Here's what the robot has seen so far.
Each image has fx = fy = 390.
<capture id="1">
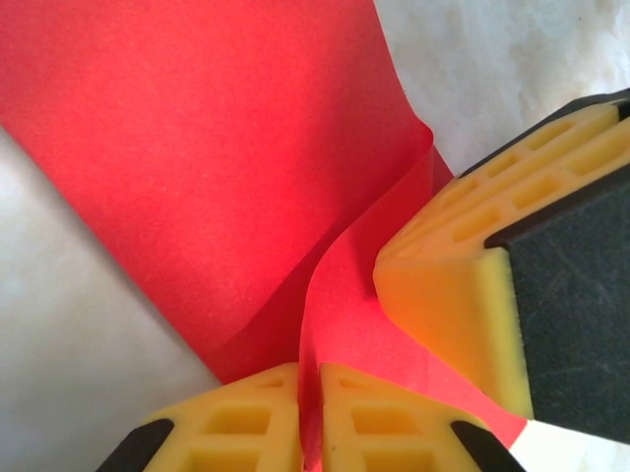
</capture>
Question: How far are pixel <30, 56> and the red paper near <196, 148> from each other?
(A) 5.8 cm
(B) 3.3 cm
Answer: B

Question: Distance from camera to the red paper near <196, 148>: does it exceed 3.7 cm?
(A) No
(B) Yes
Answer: B

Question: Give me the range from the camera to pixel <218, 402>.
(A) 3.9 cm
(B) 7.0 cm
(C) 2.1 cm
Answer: B

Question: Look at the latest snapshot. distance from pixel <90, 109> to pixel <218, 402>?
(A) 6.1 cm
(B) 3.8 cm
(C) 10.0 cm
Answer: A

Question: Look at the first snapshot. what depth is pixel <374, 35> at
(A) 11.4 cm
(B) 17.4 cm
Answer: A

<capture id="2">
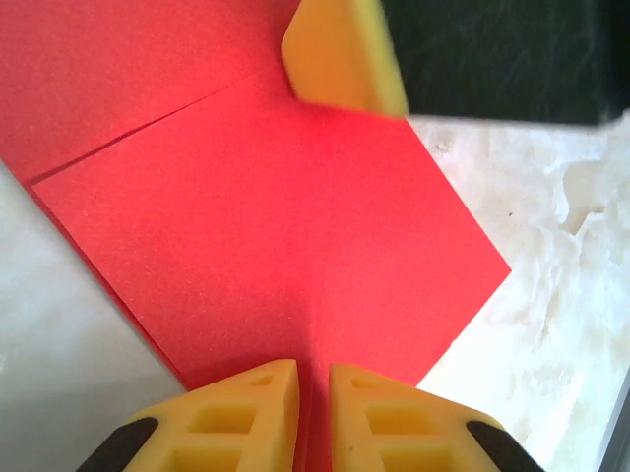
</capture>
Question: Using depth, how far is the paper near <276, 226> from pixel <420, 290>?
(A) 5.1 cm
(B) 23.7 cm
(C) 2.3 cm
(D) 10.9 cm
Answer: A

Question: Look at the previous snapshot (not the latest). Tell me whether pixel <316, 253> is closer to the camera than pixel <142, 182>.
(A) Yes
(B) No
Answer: B

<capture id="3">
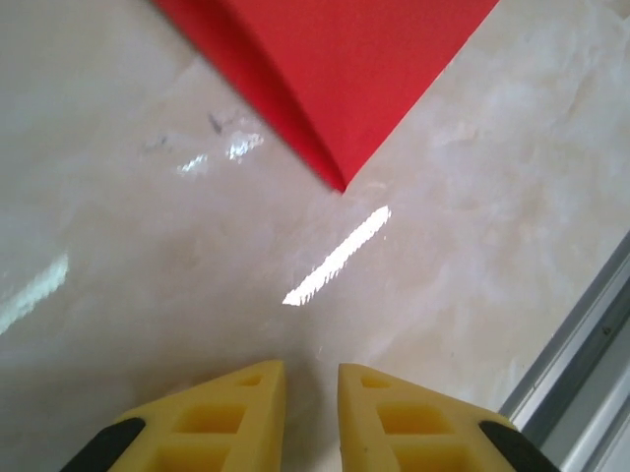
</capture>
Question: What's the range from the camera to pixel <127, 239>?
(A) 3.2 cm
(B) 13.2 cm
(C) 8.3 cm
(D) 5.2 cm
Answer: C

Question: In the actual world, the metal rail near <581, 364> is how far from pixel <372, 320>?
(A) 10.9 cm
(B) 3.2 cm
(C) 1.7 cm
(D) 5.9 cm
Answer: A

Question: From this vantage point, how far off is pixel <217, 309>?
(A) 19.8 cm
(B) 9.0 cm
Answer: B

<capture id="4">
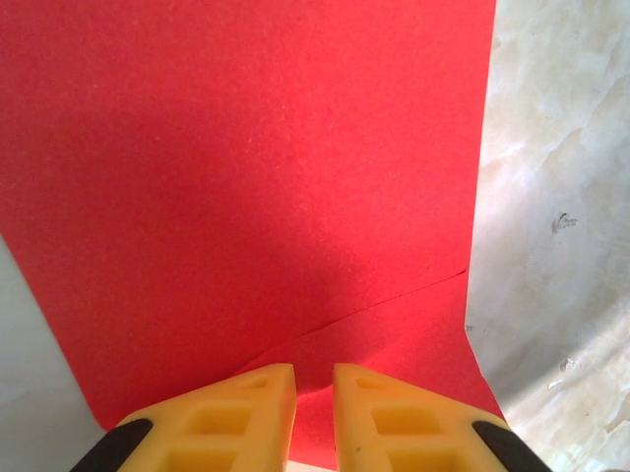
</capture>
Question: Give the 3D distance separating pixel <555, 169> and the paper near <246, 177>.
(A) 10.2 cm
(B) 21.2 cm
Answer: A

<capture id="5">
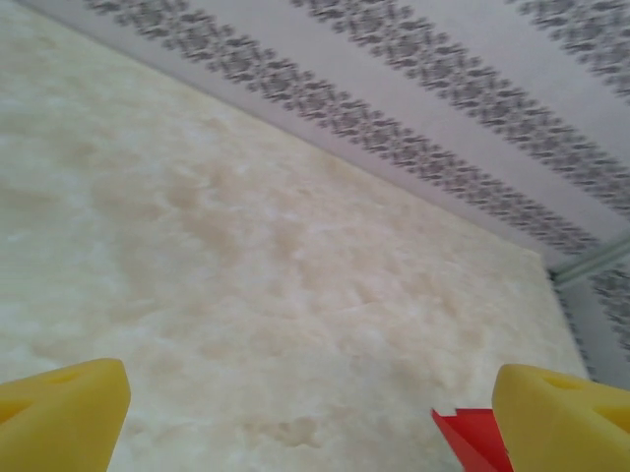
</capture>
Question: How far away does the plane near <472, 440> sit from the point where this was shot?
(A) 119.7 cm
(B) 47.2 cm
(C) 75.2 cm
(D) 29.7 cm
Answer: D

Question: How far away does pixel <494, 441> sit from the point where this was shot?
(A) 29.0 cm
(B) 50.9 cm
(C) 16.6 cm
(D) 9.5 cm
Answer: A

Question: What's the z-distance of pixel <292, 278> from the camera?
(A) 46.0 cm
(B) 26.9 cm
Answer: A

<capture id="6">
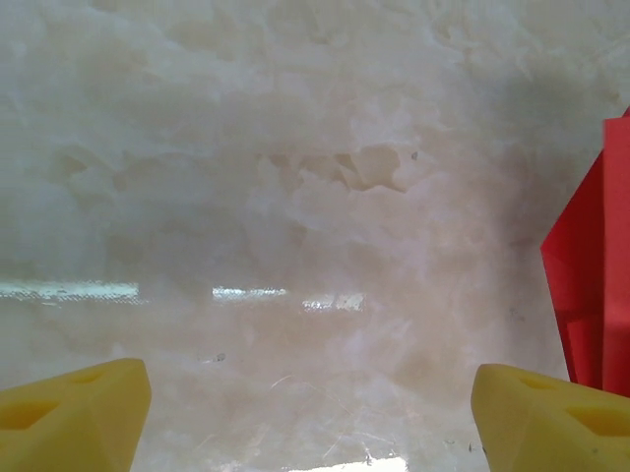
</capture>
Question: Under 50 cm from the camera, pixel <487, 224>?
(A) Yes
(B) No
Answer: A

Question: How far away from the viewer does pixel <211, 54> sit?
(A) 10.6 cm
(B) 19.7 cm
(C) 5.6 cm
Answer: B

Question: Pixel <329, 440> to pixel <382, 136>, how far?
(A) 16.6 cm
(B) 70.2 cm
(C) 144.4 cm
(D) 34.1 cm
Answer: A

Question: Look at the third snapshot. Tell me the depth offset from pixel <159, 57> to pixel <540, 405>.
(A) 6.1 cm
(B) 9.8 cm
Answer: A

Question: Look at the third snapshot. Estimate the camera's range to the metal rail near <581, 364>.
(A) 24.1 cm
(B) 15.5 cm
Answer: B

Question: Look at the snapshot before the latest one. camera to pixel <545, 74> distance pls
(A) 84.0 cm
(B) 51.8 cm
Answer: B

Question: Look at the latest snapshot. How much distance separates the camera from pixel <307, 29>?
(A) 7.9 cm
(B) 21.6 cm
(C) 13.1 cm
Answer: B

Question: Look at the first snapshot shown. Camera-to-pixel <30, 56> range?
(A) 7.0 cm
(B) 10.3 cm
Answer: A

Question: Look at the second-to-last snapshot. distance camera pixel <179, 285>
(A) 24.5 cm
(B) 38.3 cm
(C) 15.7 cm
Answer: B

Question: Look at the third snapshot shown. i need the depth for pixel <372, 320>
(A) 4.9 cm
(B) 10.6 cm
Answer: B

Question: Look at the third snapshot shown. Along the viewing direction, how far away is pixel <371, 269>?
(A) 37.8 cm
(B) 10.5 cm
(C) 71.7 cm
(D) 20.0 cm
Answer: B

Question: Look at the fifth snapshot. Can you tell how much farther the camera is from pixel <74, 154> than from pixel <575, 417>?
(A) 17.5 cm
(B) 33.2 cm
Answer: B

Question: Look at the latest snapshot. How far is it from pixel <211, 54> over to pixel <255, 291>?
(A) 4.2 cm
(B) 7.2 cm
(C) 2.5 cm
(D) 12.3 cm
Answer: D

